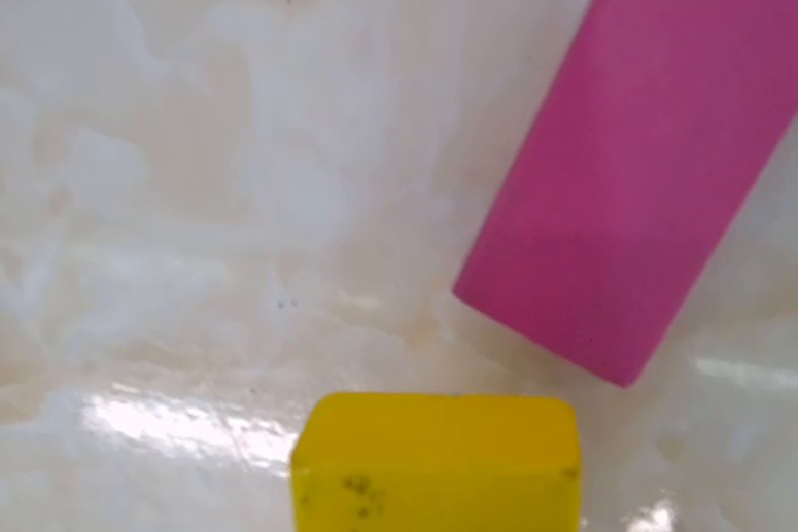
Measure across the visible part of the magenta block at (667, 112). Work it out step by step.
Physical size ≈ 2.9 cm
Edges: (566, 55), (765, 168)
Size in pixels = √((765 - 566)² + (168 - 55)²) = 229 px
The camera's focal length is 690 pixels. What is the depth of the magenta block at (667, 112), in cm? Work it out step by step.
Depth = focal length × physical size / size in pixels = 690 × 2.9 / 229 = 8.7 cm
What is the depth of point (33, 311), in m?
0.12
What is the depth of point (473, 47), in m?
0.10
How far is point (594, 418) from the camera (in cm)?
11.6
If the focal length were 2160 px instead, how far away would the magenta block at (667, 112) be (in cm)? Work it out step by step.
Depth = focal length × physical size / size in pixels = 2160 × 2.9 / 229 = 27.4 cm
